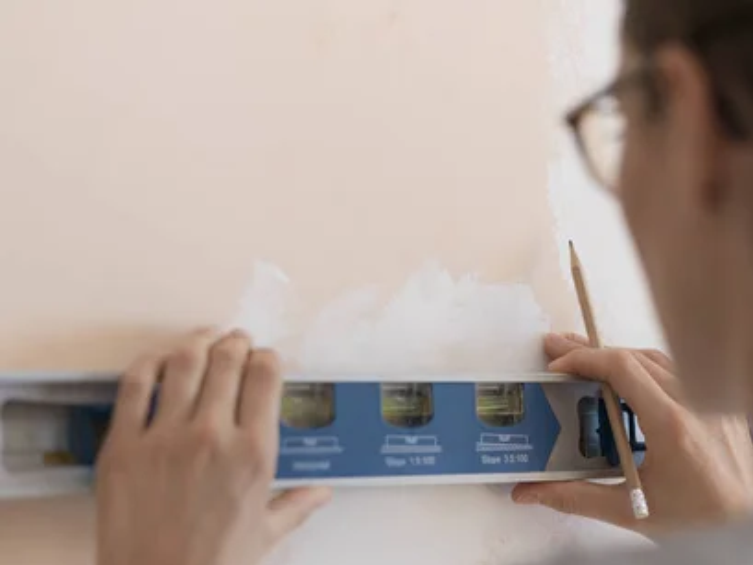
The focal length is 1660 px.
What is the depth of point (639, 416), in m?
1.029
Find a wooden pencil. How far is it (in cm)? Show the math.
Pixel: (608, 392)
Edges: (571, 242), (641, 518)
Size in the image = √((641 − 571)² + (518 − 242)²) = 285 px
Actual size ≈ 17.5 cm
Distance = focal length × actual size ÷ size in the image = 1660 × 17.5 ÷ 285 = 101.9 cm
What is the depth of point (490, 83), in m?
1.050
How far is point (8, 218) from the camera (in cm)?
89.7
